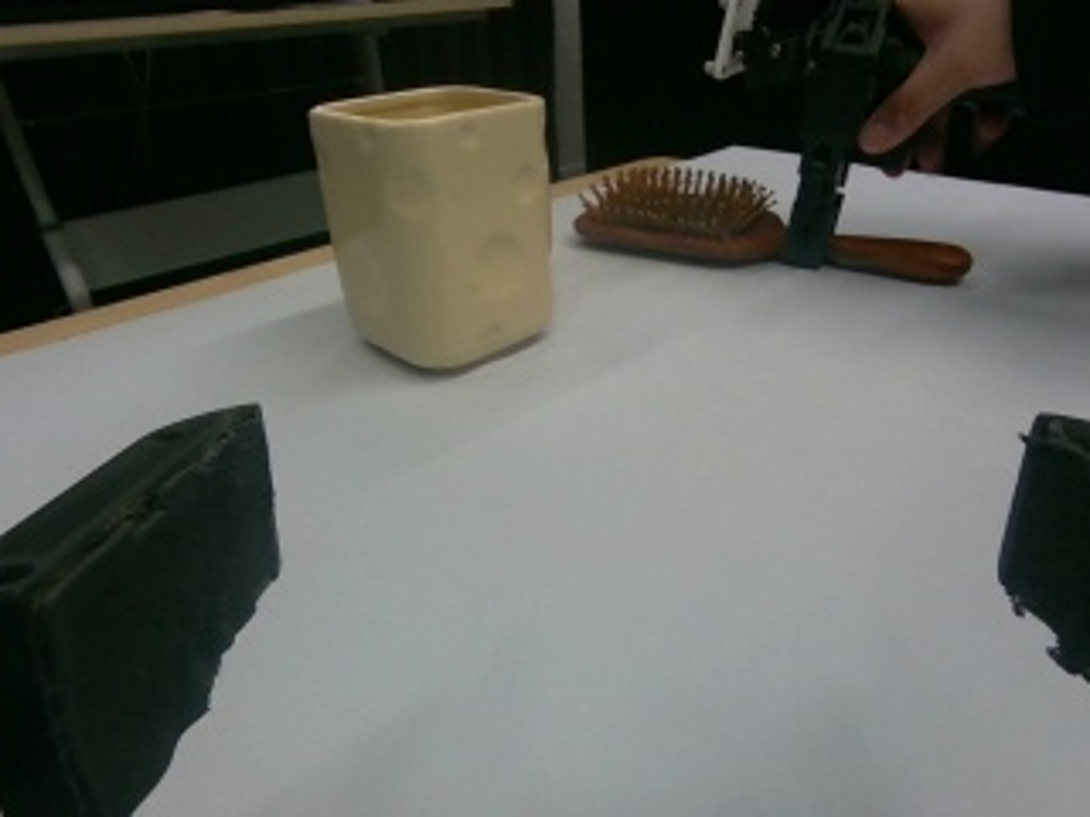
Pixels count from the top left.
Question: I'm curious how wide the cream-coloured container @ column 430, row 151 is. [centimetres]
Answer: 9.8 centimetres

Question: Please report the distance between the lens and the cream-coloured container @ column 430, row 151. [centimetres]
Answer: 28.5 centimetres

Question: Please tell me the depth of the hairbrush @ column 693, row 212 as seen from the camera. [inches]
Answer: 18.0 inches

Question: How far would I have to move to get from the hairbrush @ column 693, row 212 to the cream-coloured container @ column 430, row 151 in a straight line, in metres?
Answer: 0.216 metres

